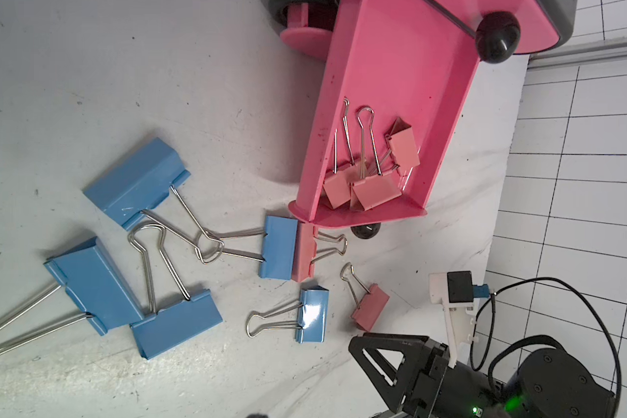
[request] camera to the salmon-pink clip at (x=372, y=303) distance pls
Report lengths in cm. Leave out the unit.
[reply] 42.4
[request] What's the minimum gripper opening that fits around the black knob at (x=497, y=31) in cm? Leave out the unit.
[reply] 2.9
